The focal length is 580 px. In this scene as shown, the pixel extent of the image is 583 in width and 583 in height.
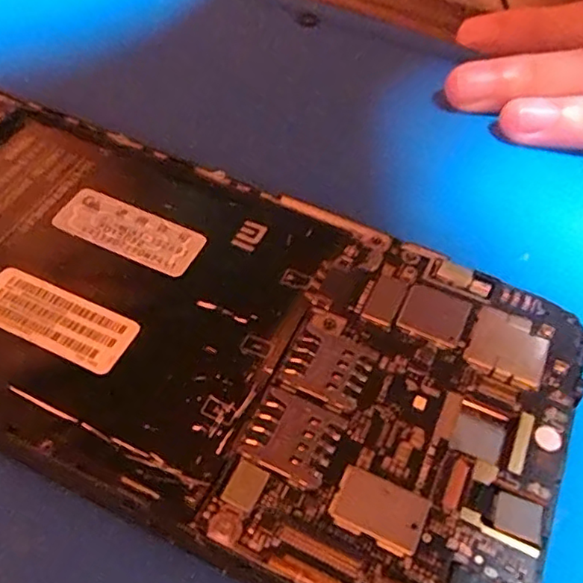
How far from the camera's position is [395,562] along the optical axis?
79mm

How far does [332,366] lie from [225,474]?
26 millimetres

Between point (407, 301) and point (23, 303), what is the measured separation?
0.234 feet

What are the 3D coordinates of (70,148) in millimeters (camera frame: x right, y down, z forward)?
(-50, -31, 131)

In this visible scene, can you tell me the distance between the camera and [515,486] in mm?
89

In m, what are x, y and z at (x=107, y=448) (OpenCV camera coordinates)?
(-0.029, 0.025, 0.088)

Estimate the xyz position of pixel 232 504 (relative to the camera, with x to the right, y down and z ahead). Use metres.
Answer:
(-0.009, 0.032, 0.081)

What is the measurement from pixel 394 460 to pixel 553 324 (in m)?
0.04

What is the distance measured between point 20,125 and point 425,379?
0.344 feet

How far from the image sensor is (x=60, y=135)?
13.3 cm

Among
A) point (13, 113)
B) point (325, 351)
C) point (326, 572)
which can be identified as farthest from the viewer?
point (13, 113)

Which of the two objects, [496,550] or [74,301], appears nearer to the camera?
[496,550]

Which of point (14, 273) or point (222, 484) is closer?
point (222, 484)

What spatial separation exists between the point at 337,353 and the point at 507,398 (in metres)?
0.03

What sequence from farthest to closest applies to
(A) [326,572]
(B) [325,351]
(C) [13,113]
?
(C) [13,113] > (B) [325,351] > (A) [326,572]

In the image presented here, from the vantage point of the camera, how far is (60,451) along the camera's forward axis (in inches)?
3.35

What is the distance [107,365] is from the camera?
0.10 meters

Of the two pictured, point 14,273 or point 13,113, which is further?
point 13,113

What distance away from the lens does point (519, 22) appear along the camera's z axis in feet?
0.60

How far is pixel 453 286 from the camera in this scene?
115 millimetres

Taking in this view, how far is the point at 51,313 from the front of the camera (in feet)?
0.34

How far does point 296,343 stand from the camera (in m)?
0.10
